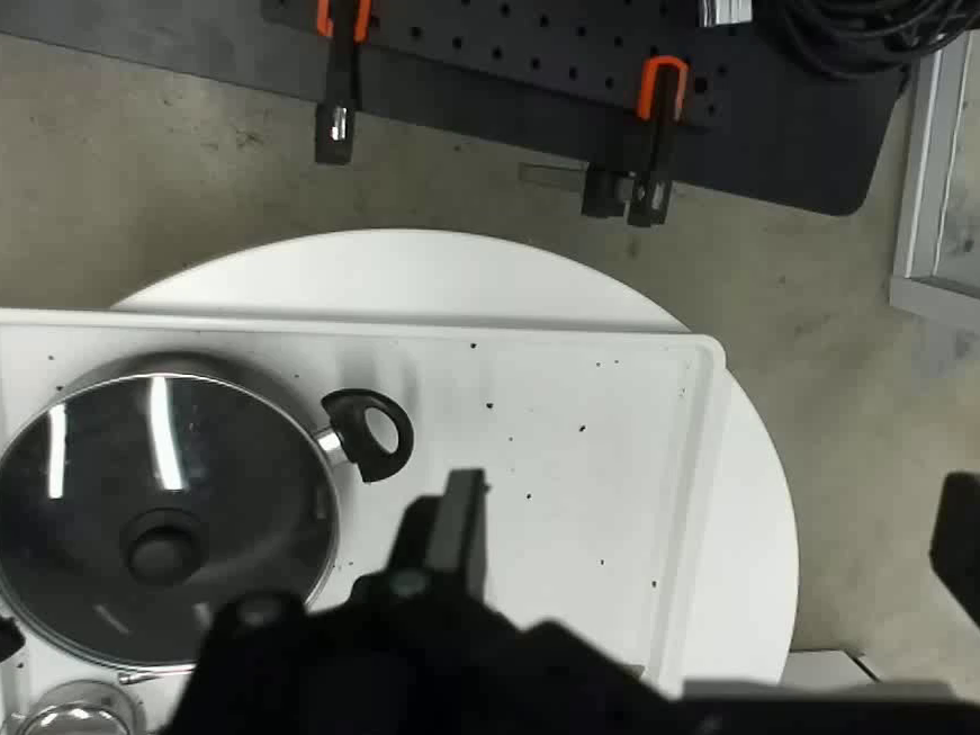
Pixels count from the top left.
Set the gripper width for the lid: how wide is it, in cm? 24.8 cm.
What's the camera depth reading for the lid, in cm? 64.5 cm.
